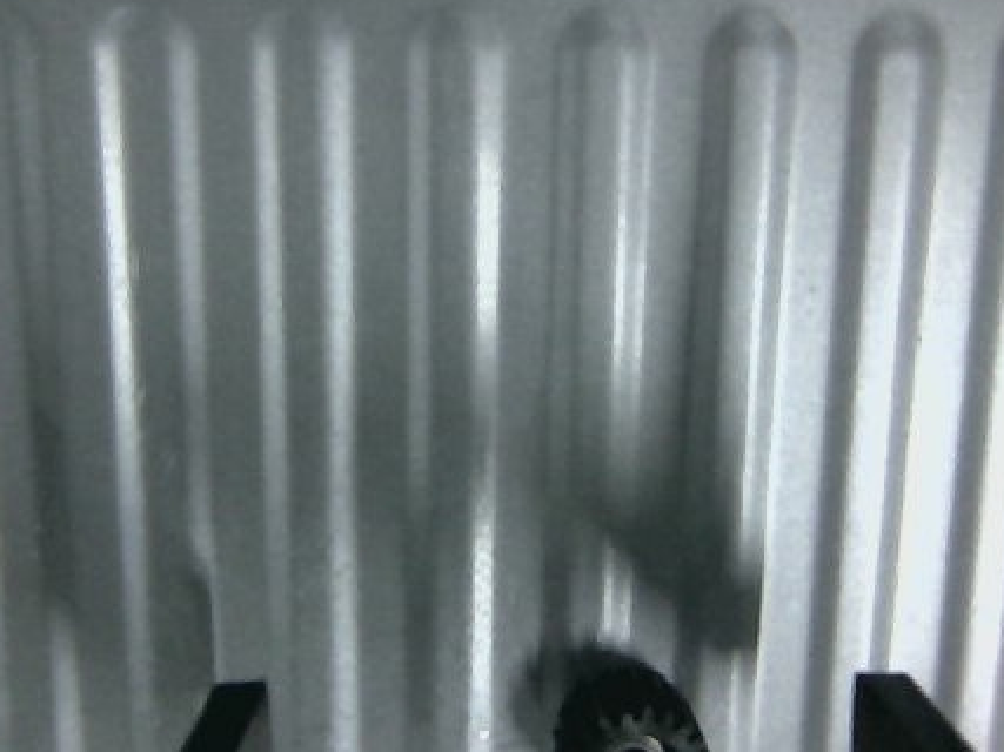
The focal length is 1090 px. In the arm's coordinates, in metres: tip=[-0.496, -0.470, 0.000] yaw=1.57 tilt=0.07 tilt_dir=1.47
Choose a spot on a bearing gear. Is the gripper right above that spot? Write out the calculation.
Bearing gear: at (628, 743)
Going straight down, the gripper lands at: (554, 713)
Offset right in the picture: about 0.010 m
Offset up in the picture: about -0.003 m
Picture right, in the arm's axes = (cos(yaw), sin(yaw)) = (cos(1.57), sin(1.57)) = (0.001, 1.000)
Picture up, in the arm's axes = (-sin(yaw), cos(yaw)) = (-1.000, 0.001)
Move = offset right * picture right + offset up * picture up = 0.010 * (0.001, 1.000) + (-0.003) * (-1.000, 0.001) = (0.003, 0.010) m
Goal = tip + move = (-0.496, -0.470) + (0.003, 0.010) = (-0.493, -0.460) m
Distance to move = sqrt(0.003^2 + 0.010^2) = 0.010 m
Lined up (within 0.02 m)? 0.010 < 0.02, so yes
